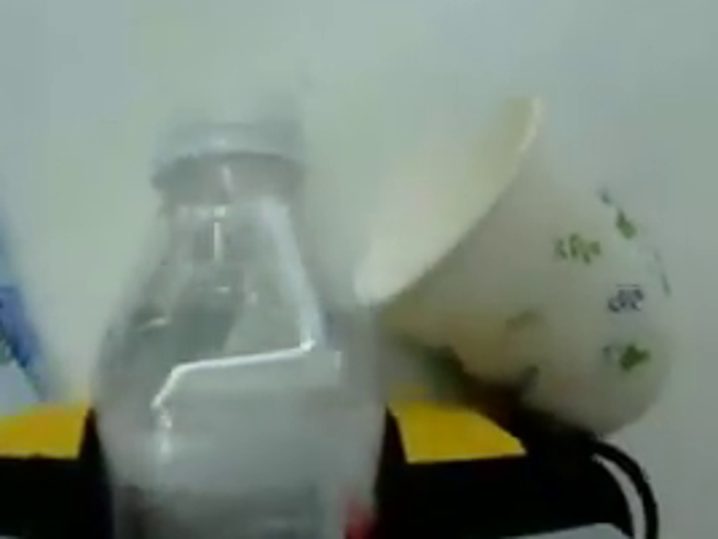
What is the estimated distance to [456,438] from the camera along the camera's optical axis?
0.331 feet

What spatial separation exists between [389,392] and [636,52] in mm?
212

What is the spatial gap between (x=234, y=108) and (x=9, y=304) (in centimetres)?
9.2

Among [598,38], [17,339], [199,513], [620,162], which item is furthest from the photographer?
[598,38]

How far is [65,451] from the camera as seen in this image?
8.4cm

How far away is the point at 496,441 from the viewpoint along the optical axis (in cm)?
10.0

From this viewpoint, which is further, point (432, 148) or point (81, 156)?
point (432, 148)

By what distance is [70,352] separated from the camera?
13.7 centimetres

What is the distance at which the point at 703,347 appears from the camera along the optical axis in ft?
0.687

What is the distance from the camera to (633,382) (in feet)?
0.440

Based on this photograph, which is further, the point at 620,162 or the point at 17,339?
the point at 620,162

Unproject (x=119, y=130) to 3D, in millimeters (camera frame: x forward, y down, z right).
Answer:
(158, -41, -72)

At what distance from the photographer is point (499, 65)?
0.214 m

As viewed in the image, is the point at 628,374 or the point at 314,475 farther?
the point at 628,374

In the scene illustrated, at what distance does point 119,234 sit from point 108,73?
0.056 m

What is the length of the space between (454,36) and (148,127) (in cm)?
12.5

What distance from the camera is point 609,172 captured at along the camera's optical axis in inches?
8.53

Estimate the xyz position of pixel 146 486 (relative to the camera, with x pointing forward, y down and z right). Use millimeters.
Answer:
(81, 36, -31)

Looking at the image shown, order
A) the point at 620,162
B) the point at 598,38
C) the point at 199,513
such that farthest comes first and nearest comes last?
1. the point at 598,38
2. the point at 620,162
3. the point at 199,513

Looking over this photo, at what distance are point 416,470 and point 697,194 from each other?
218 millimetres

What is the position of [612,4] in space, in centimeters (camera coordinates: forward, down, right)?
(25.8, -13.0, 14.1)

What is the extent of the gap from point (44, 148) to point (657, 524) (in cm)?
22.8

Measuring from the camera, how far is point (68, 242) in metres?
0.144
